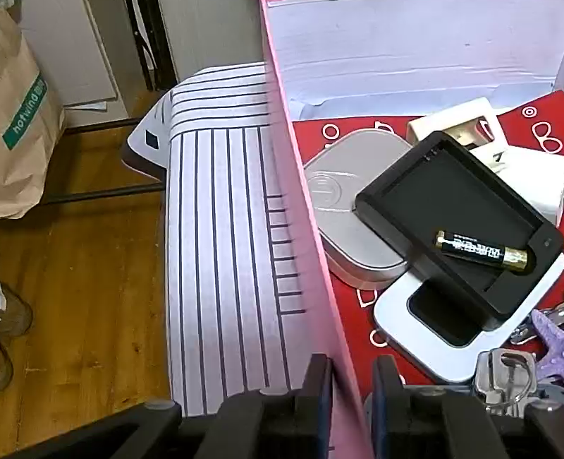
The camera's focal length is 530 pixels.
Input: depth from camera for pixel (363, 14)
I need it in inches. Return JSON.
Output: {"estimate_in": 10.9}
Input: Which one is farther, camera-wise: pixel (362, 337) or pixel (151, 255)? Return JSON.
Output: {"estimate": "pixel (151, 255)"}
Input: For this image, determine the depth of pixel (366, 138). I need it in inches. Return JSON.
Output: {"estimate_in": 11.0}
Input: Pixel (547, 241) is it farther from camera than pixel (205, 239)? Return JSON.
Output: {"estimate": false}
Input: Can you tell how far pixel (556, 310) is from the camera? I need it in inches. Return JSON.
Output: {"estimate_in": 9.3}
